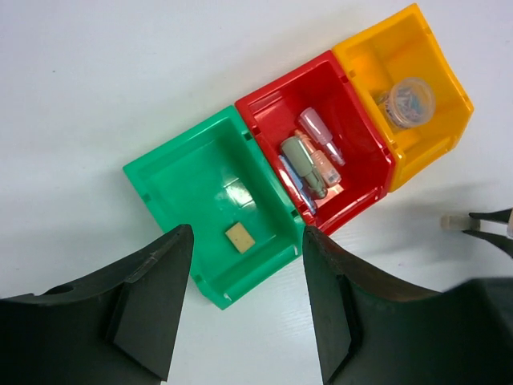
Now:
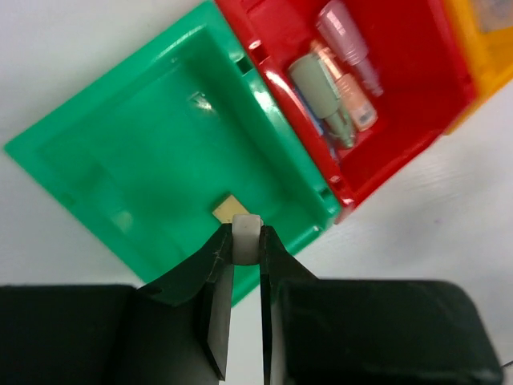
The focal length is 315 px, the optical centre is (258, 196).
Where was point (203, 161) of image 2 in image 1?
[222, 200]
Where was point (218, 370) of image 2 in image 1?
on the gripper
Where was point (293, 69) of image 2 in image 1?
[283, 145]
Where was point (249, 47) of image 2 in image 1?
[251, 127]
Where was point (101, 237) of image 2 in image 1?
[158, 224]
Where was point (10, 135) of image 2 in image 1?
[111, 174]
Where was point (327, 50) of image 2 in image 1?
[305, 135]
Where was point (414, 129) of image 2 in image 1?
[367, 187]
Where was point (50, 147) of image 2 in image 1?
[142, 171]
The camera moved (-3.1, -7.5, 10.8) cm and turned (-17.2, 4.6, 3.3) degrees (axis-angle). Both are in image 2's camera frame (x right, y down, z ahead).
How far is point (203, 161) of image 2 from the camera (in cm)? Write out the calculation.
Same point in image 1: (222, 200)
Lens distortion: small
With the camera's turn undone = (222, 200) rotated by (17.2, -4.6, -3.3) degrees = (191, 105)
Parallax in y = 105 - 161 = -56 px
Pixels from centre = 105 - 196 = -91 px
Depth = (focal length × move down - pixels from centre × move ahead) / parallax = (315 × (-7.5) - (-91) × 10.8) / (-56) = (-2362.5 - (-982.8)) / (-56) = -1379.7 / (-56) = 24.6 cm
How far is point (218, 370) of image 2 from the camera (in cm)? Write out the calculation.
Same point in image 1: it moves with the camera, so can't triangulate
Depth ≈ 9.0 cm
